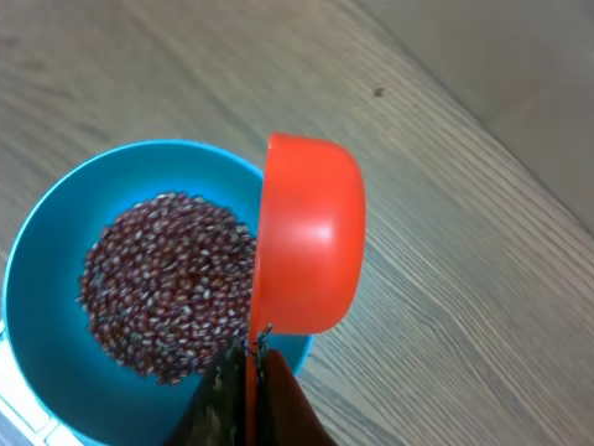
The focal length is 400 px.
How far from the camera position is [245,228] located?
274mm

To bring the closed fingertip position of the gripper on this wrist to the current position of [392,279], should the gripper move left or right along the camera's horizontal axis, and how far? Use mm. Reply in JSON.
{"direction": "right", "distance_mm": 88}

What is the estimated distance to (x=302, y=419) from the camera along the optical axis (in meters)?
0.062

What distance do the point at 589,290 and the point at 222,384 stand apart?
40.6 cm

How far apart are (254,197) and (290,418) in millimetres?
200

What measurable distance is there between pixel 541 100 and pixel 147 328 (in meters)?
0.401

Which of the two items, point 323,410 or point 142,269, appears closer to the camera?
point 142,269

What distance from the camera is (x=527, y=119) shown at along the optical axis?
1.282 feet

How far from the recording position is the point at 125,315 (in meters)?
0.248

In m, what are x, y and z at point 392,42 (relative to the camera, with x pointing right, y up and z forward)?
(0.087, 0.166, 0.377)

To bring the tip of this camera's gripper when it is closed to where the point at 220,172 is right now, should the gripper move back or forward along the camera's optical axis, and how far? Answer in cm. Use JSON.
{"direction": "forward", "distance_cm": 15.1}

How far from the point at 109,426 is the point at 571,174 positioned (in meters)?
0.424

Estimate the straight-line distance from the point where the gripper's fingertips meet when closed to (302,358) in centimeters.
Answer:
12.6

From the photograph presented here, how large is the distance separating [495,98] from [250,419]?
15.67 inches

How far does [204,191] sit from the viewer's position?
26.8cm

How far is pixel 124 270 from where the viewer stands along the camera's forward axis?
0.822ft

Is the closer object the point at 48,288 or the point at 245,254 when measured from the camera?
the point at 48,288

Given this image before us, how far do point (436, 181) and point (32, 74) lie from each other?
0.353 meters

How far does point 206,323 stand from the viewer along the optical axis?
256mm

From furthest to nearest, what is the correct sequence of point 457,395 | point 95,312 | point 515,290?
point 515,290, point 457,395, point 95,312

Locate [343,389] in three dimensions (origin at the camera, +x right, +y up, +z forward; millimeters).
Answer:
(36, -130, 319)

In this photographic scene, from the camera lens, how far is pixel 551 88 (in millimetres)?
402

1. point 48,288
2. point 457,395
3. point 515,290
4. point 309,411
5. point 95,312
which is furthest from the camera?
point 515,290

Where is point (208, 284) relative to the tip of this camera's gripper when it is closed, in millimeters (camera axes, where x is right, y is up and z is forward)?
(-49, -6, 164)

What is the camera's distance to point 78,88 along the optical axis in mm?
315

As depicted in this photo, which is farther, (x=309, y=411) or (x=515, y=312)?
(x=515, y=312)

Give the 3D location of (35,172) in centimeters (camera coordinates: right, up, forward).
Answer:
(-20.7, 4.0, 29.8)
